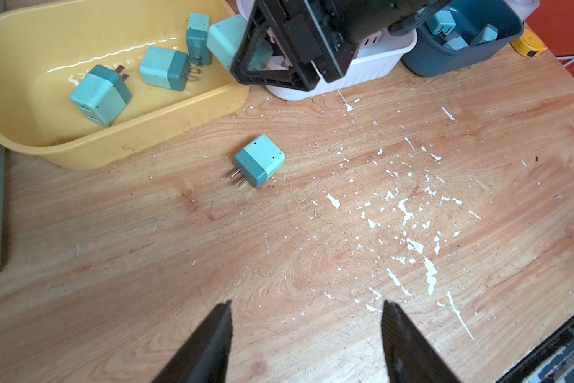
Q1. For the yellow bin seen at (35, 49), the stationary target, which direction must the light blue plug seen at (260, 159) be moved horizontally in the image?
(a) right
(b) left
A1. b

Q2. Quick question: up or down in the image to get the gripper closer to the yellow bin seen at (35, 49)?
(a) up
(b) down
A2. a

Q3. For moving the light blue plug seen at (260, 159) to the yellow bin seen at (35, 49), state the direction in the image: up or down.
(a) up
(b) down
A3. a

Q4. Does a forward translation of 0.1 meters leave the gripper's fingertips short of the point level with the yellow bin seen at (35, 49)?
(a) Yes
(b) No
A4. a

